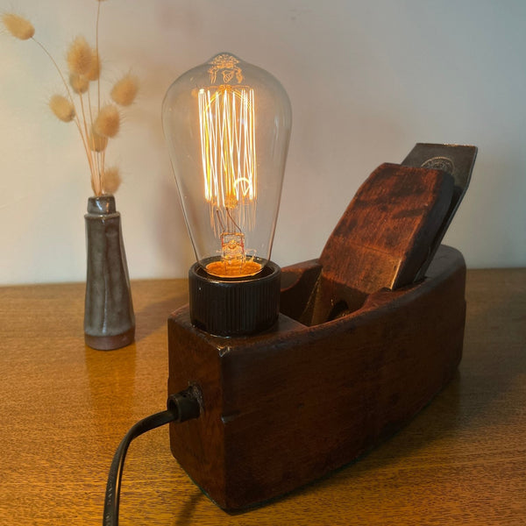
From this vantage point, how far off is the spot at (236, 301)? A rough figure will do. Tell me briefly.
Depth: 39 cm.
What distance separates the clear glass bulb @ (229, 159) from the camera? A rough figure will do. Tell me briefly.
Somewhere near 43 cm.
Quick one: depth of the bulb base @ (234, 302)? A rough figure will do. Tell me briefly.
The bulb base @ (234, 302) sits about 39 cm away.
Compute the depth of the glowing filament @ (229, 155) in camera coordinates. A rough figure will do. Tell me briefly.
Maybe 43 cm.
